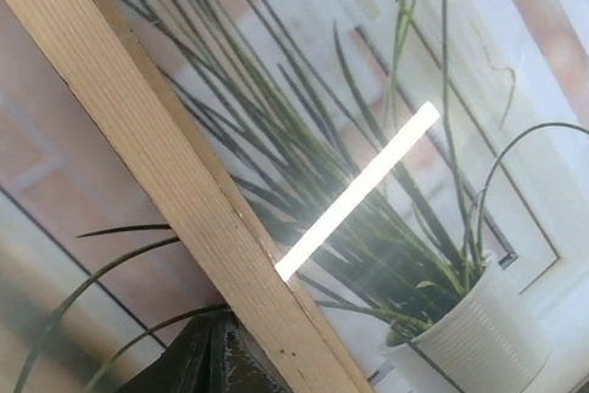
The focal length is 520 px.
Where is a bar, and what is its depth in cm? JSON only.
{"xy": [144, 134], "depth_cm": 12.4}
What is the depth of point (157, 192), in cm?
12.8
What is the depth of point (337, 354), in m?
0.152
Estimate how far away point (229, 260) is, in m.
0.137
